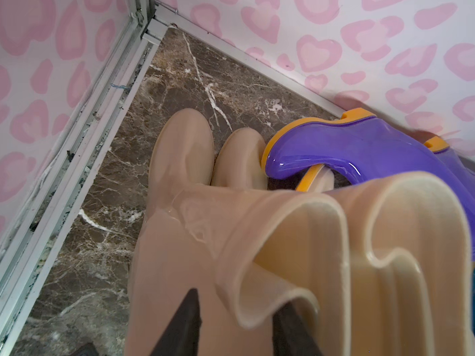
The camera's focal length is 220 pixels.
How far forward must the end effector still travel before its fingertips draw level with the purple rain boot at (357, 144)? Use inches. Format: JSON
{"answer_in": 9.6}
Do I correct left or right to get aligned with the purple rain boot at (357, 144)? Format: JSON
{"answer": "right"}
